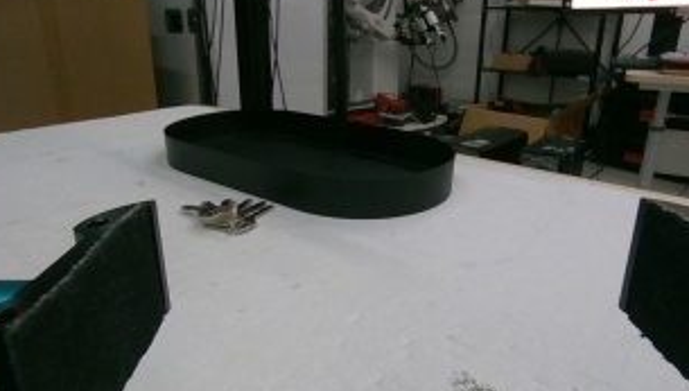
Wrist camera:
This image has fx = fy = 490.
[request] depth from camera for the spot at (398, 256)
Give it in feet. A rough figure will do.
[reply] 1 foot
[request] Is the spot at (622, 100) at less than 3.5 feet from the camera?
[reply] no
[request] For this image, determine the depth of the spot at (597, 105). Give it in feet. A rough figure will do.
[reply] 7 feet
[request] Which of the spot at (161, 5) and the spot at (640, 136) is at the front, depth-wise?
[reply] the spot at (161, 5)
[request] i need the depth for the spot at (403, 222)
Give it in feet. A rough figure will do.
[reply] 1 foot
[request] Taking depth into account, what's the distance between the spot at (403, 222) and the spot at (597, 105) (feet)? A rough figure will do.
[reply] 7 feet
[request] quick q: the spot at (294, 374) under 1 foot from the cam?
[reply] yes
